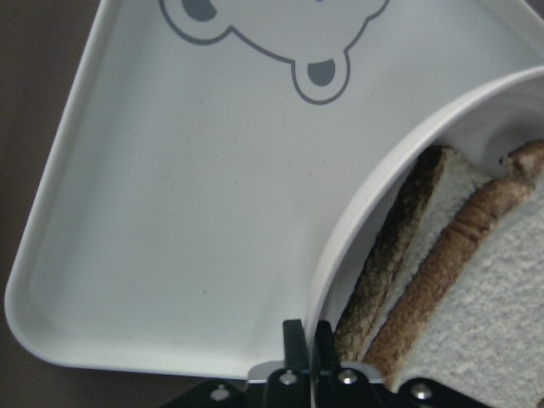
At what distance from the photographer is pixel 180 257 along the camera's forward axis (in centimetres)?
20.4

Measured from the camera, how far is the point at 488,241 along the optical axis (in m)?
0.166

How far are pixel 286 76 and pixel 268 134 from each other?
0.101 feet

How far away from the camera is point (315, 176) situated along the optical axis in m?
0.227

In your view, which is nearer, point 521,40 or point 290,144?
point 290,144

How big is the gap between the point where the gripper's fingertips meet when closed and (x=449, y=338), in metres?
0.066

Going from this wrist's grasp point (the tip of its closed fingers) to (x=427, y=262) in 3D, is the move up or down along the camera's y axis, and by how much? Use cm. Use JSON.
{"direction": "up", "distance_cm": 3.3}

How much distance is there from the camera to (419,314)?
6.68 inches

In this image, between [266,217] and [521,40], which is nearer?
[266,217]

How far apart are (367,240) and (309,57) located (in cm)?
10.1

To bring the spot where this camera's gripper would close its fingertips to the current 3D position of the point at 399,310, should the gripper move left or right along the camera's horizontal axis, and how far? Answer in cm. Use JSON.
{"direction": "right", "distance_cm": 4.3}

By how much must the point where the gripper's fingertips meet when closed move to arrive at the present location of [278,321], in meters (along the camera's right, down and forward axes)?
(-0.010, 0.014, 0.082)

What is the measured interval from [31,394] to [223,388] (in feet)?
0.464

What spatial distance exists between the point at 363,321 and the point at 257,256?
74 mm

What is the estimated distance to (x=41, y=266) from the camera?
176 mm

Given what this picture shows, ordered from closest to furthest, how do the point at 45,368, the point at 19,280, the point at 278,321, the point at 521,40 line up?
the point at 19,280 → the point at 45,368 → the point at 278,321 → the point at 521,40

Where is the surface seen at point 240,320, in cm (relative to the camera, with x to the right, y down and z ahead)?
(-1.9, 6.7, 23.0)

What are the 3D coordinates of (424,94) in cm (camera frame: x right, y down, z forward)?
(9.4, -6.9, 24.6)

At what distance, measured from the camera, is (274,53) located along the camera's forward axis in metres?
0.198

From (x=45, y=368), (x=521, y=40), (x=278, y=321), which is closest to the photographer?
(x=45, y=368)

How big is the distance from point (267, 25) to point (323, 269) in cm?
12.2

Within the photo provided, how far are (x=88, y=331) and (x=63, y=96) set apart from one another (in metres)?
0.111

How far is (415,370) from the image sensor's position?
0.173 meters

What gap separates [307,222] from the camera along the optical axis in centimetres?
23.2

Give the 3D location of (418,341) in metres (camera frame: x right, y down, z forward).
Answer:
(0.062, 0.058, 0.169)

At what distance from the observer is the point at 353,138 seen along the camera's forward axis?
231 mm

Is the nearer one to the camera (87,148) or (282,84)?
(87,148)
